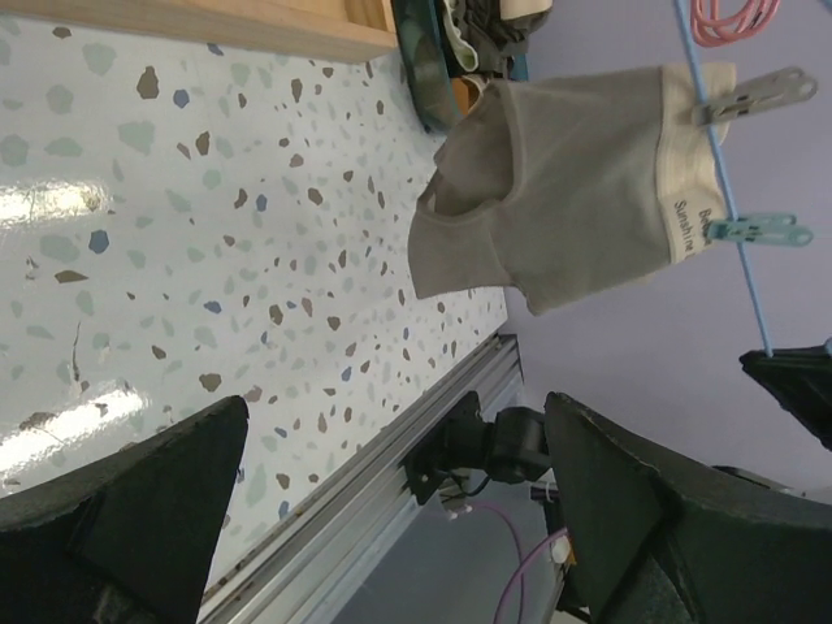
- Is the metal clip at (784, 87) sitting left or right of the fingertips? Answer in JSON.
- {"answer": "right"}
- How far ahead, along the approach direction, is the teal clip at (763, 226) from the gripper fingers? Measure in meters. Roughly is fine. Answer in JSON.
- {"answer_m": 0.15}
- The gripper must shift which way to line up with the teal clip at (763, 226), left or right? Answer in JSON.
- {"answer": "right"}
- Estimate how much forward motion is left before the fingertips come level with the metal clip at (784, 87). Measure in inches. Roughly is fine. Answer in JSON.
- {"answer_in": 7}
